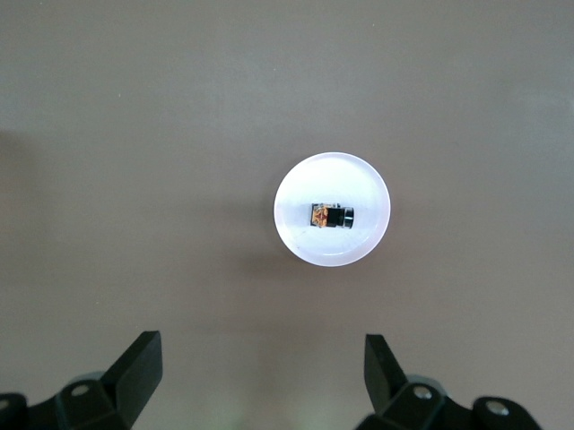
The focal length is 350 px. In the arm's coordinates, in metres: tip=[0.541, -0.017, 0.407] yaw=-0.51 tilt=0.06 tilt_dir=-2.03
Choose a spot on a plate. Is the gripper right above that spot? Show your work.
Plate: pixel (296, 193)
Going straight down, the gripper lands at: (279, 210)
Error right in the image ≈ 0.028 m
Error up in the image ≈ 0.026 m
Image right, in the arm's axes = (cos(yaw), sin(yaw)) = (cos(-0.51), sin(-0.51)) = (0.873, -0.488)
Image up, in the arm's axes = (-sin(yaw), cos(yaw)) = (0.488, 0.873)
Move = error right × image right + error up × image up = 0.028 × (0.873, -0.488) + 0.026 × (0.488, 0.873) = (0.037, 0.009) m
Goal = tip + move = (0.541, -0.017) + (0.037, 0.009) = (0.578, -0.008) m
Length of the move = √(0.037² + 0.009²) = 0.038 m
Lined up (within 0.02 m)? 0.038 ≥ 0.02, so no
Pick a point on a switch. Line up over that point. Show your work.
Switch: pixel (332, 216)
Going straight down, the gripper lands at: (279, 210)
Error right in the image ≈ 0.081 m
Error up in the image ≈ -0.008 m
Image right, in the arm's axes = (cos(yaw), sin(yaw)) = (cos(-0.51), sin(-0.51)) = (0.873, -0.488)
Image up, in the arm's axes = (-sin(yaw), cos(yaw)) = (0.488, 0.873)
Move = error right × image right + error up × image up = 0.081 × (0.873, -0.488) + (-0.008) × (0.488, 0.873) = (0.067, -0.047) m
Goal = tip + move = (0.541, -0.017) + (0.067, -0.047) = (0.608, -0.064) m
Length of the move = √(0.067² + (-0.047)²) = 0.082 m
Lined up before the move (within 0.02 m)? 0.082 ≥ 0.02, so no
